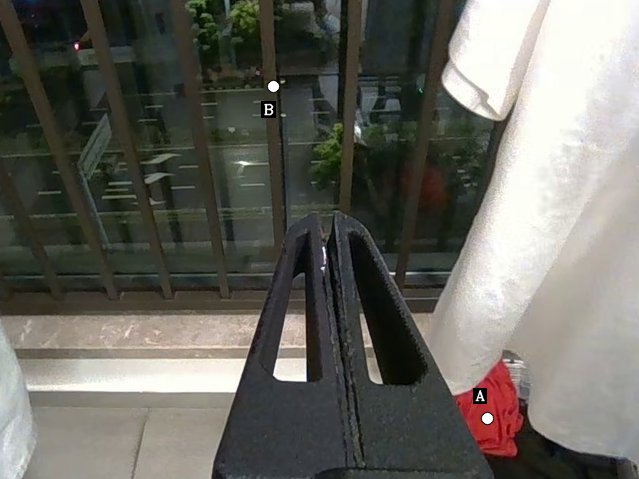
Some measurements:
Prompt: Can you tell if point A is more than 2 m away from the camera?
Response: No.

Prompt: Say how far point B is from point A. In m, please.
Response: ~0.659 m.

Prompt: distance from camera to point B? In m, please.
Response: ~0.889 m.

